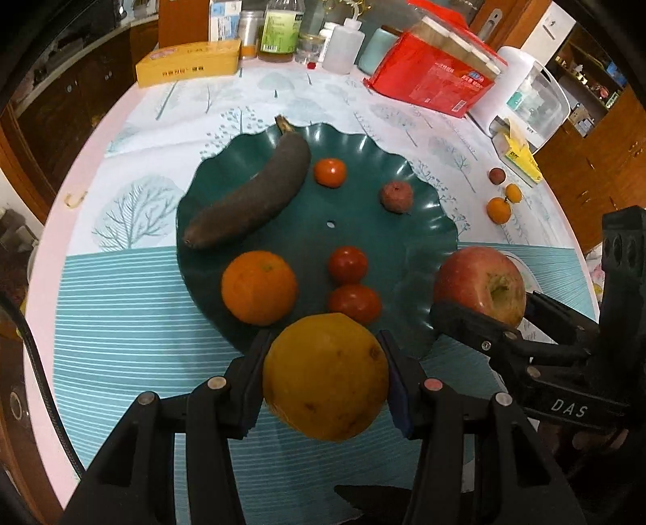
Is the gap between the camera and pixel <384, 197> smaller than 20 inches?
yes
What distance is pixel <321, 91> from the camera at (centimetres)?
31.8 centimetres
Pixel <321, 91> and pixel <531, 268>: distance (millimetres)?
435 millimetres
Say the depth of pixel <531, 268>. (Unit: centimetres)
28.7 centimetres
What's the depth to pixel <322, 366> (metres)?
0.079 metres
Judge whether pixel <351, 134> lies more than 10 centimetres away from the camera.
yes
